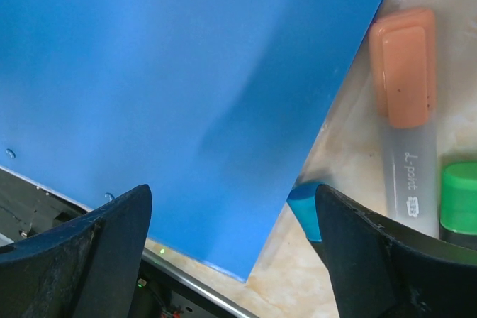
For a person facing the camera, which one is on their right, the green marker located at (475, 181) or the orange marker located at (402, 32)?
the orange marker
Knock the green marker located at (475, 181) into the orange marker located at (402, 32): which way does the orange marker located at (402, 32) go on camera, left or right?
left
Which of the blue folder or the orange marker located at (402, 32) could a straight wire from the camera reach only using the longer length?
the blue folder
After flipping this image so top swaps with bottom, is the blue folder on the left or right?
left
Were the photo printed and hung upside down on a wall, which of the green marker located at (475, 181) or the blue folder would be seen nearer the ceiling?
the green marker
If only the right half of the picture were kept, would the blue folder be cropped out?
yes
